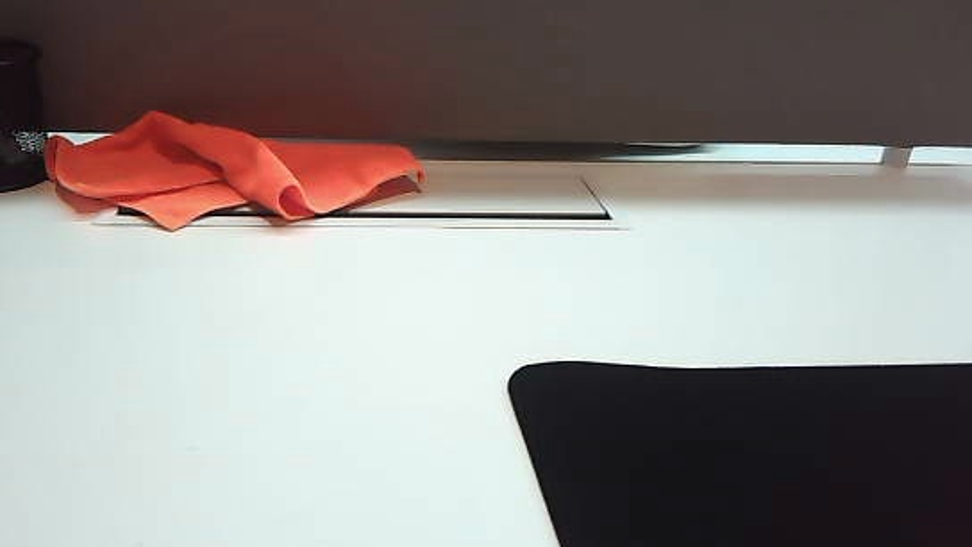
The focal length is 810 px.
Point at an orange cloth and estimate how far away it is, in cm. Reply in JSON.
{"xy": [231, 170], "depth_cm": 62.3}
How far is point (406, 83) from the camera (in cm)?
68.6
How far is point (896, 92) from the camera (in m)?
0.720
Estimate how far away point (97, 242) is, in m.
0.553
